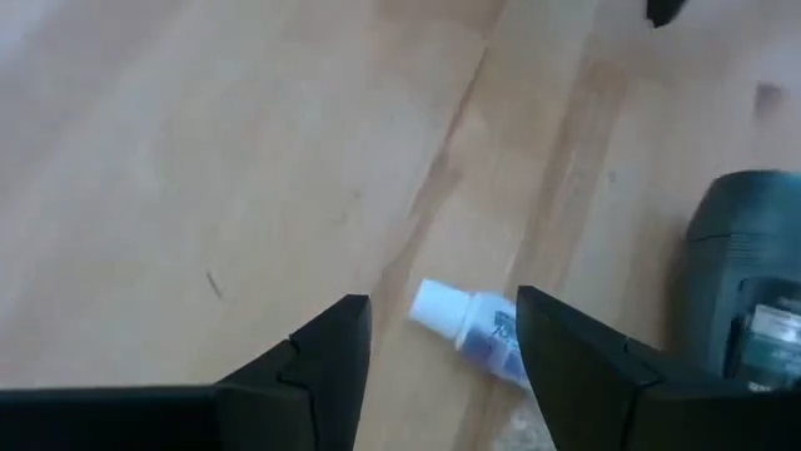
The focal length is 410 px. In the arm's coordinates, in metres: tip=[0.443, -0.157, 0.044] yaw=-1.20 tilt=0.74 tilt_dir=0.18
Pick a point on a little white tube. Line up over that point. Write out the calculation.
Little white tube: at (473, 332)
Going straight down, the gripper lands at: (413, 323)
Offset right in the image ≈ 0.019 m
Offset up in the image ≈ -0.004 m
Image right, in the arm's axes = (cos(yaw), sin(yaw)) = (cos(-1.20), sin(-1.20)) = (0.362, -0.932)
Image up, in the arm's axes = (-sin(yaw), cos(yaw)) = (0.932, 0.362)
Move = offset right × image right + offset up × image up = 0.019 × (0.362, -0.932) + (-0.004) × (0.932, 0.362) = (0.003, -0.019) m
New position = tip + move = (0.443, -0.157) + (0.003, -0.019) = (0.446, -0.176) m
Length of the move = √(0.003² + (-0.019)²) = 0.019 m
Lined up to begin with (within 0.02 m)? 0.019 < 0.02, so yes
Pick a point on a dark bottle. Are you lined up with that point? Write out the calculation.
Dark bottle: at (749, 295)
Going straight down, the gripper lands at: (413, 323)
Offset right in the image ≈ 0.105 m
Offset up in the image ≈ 0.006 m
Image right, in the arm's axes = (cos(yaw), sin(yaw)) = (cos(-1.20), sin(-1.20)) = (0.362, -0.932)
Image up, in the arm's axes = (-sin(yaw), cos(yaw)) = (0.932, 0.362)
Move = offset right × image right + offset up × image up = 0.105 × (0.362, -0.932) + 0.006 × (0.932, 0.362) = (0.044, -0.096) m
New position = tip + move = (0.443, -0.157) + (0.044, -0.096) = (0.487, -0.253) m
Length of the move = √(0.044² + (-0.096)²) = 0.106 m
Lined up (within 0.02 m)? 0.106 ≥ 0.02, so no
